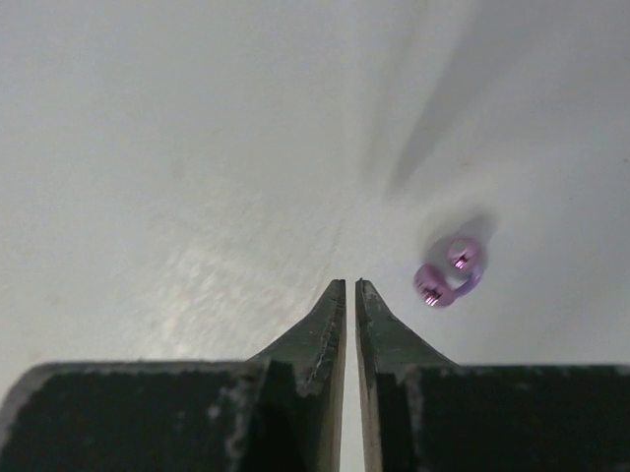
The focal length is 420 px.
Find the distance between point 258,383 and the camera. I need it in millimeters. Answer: 33 millimeters.
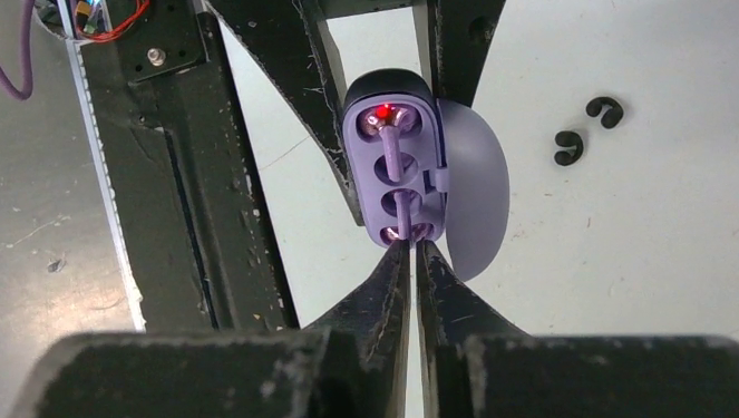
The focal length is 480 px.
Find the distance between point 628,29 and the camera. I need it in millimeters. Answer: 347 millimeters.
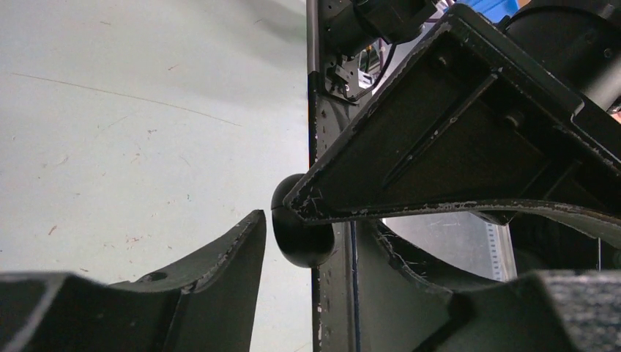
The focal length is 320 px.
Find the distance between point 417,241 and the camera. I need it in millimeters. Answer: 501 millimeters.
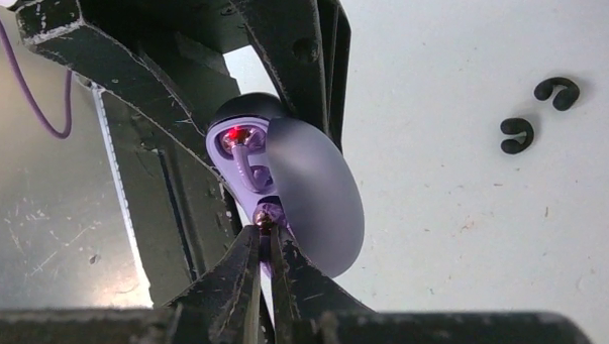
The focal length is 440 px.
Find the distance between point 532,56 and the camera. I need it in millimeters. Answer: 337 millimeters.
